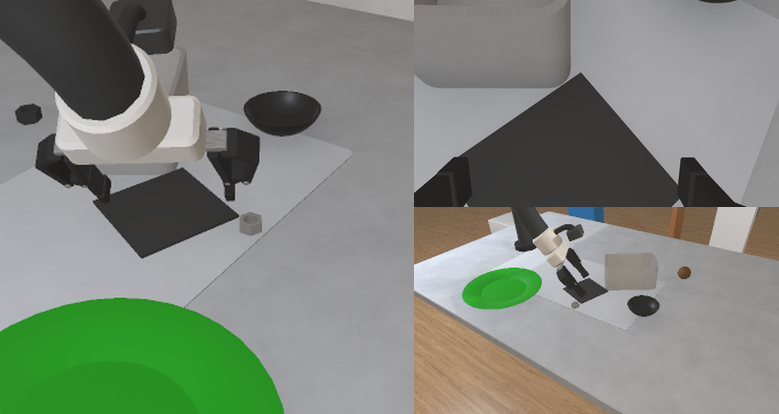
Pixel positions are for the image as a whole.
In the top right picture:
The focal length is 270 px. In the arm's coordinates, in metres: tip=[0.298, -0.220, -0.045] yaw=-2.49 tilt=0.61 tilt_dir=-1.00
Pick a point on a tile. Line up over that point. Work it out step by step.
Tile: pixel (567, 157)
Spot straight below the gripper: (575, 179)
Offset right in the image ≈ -0.005 m
Offset up in the image ≈ 0.012 m
Image right, in the arm's axes = (cos(yaw), sin(yaw)) = (cos(-2.49), sin(-2.49)) = (-0.795, -0.606)
Image up, in the arm's axes = (-sin(yaw), cos(yaw)) = (0.606, -0.795)
Move = offset right × image right + offset up × image up = -0.005 × (-0.795, -0.606) + 0.012 × (0.606, -0.795) = (0.011, -0.007) m
Goal = tip + move = (0.298, -0.220) + (0.011, -0.007) = (0.309, -0.227) m
Distance to move = √(0.011² + (-0.007)²) = 0.013 m
Lined up before moving (within 0.02 m)? 0.013 < 0.02, so yes
